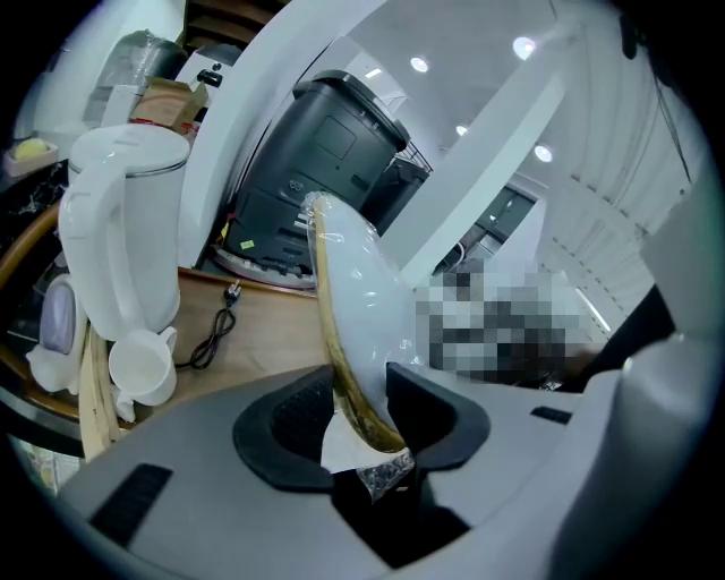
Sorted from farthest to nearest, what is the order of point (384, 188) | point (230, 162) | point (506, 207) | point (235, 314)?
1. point (506, 207)
2. point (384, 188)
3. point (230, 162)
4. point (235, 314)

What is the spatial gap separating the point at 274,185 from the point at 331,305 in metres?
0.71

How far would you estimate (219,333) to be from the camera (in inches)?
9.49

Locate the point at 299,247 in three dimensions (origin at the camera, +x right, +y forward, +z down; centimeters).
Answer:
(-30.9, 82.9, -19.3)

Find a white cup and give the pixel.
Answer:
(142, 368)

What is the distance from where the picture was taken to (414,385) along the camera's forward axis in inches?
2.81

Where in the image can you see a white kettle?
(119,228)

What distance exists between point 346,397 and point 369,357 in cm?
3.0

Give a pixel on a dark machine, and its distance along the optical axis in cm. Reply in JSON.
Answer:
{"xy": [307, 171], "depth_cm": 60.3}

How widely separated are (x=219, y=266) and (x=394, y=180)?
1145 millimetres

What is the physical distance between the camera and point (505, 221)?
14.762ft

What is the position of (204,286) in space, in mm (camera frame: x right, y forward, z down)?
(-320, 279, 1)

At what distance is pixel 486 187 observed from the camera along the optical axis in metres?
0.58

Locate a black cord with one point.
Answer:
(216, 330)

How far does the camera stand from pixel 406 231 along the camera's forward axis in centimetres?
76.5

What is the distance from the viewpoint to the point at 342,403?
0.319 feet

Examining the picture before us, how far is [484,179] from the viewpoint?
0.55m

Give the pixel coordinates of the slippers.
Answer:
[357, 298]

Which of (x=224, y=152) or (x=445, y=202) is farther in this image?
(x=445, y=202)

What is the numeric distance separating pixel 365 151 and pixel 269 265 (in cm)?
71.1

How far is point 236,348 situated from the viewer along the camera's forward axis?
254 millimetres

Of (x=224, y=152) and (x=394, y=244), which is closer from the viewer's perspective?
(x=224, y=152)
